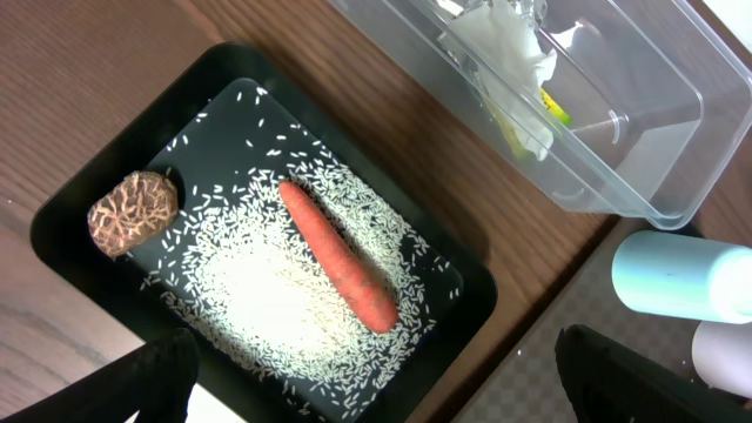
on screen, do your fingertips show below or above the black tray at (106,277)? Below.
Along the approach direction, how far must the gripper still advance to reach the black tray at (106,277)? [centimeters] 14.7 centimeters.
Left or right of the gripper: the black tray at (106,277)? Left.
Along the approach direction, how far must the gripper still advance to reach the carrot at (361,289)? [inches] 6.0 inches.
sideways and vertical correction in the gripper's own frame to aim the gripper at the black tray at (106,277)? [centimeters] Left: 19.0 centimeters / down: 8.6 centimeters.
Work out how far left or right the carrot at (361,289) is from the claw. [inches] Left: 0.4 inches.
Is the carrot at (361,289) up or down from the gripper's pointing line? Down.
